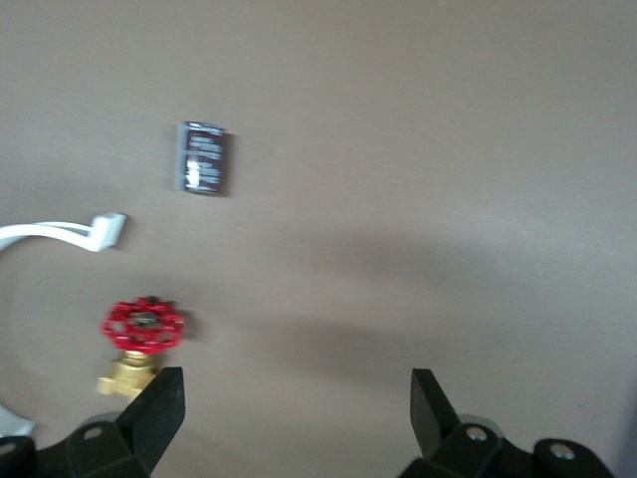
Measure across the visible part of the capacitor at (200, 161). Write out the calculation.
Actual size ≈ 4.7 cm
Opposite edges: (199, 193), (203, 122)
Size in pixels = √((203 - 199)² + (193 - 122)²) = 71 px
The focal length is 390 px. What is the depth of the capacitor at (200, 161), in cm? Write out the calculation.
Depth = focal length × actual size / size in pixels = 390 × 4.7 / 71 = 25.8 cm
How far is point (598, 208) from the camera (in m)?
0.303
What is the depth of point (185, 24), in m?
0.275
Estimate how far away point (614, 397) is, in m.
0.317
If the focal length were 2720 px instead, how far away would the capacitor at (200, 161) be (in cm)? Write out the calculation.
Depth = focal length × actual size / size in pixels = 2720 × 4.7 / 71 = 180.1 cm
